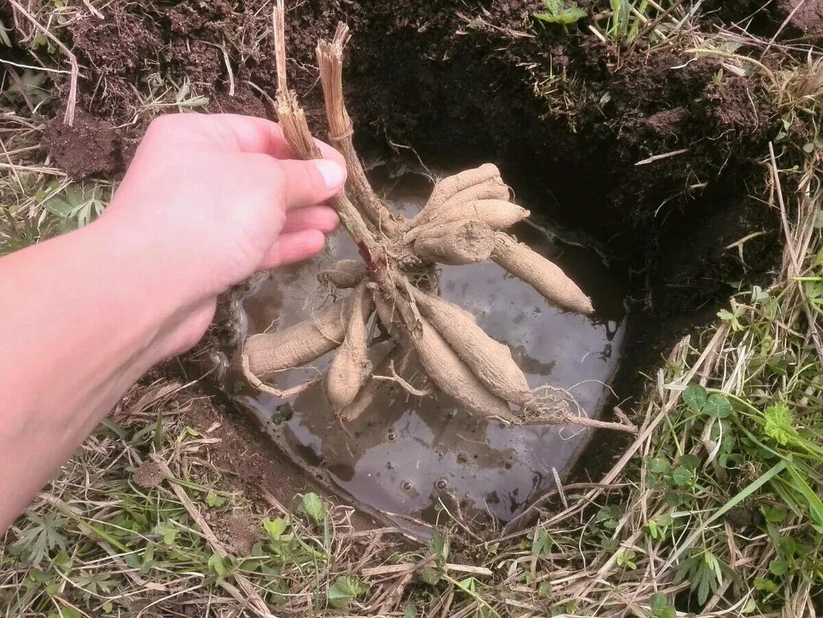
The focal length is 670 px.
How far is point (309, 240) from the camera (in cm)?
42.4
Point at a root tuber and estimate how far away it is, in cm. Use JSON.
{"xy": [400, 270], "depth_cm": 43.1}
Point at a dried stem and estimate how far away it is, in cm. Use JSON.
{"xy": [346, 132], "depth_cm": 37.2}
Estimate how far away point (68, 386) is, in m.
0.287
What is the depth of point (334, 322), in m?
0.442
